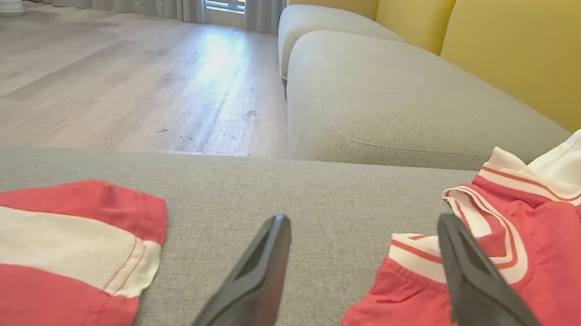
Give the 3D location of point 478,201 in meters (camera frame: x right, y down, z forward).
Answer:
(0.158, 0.032, 0.295)

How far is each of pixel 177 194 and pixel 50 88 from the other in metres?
1.578

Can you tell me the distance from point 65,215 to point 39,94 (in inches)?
61.89

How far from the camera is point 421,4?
5.769 ft

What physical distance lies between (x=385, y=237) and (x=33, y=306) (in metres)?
0.195

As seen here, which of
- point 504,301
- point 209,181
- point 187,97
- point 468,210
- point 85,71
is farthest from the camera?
point 85,71

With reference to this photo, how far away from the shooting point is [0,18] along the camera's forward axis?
8.757ft

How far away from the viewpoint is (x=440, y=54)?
5.293ft

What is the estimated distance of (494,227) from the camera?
0.841 feet

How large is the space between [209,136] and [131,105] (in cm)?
39.0

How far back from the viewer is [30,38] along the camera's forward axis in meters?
2.317

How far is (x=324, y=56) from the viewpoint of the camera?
1048 mm

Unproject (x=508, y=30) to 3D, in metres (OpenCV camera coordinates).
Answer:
(0.656, -0.409, 1.073)

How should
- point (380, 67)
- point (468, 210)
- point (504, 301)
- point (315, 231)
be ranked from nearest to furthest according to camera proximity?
point (504, 301) → point (315, 231) → point (468, 210) → point (380, 67)

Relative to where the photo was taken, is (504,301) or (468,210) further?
(468,210)

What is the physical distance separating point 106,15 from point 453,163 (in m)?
3.323

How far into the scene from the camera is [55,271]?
0.194m

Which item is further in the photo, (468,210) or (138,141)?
(138,141)

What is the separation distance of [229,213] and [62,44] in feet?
7.829

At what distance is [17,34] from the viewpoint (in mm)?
2359

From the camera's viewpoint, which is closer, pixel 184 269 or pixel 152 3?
pixel 184 269

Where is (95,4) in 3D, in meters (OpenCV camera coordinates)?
(-1.553, -1.279, 3.456)

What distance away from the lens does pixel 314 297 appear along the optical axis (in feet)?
0.674
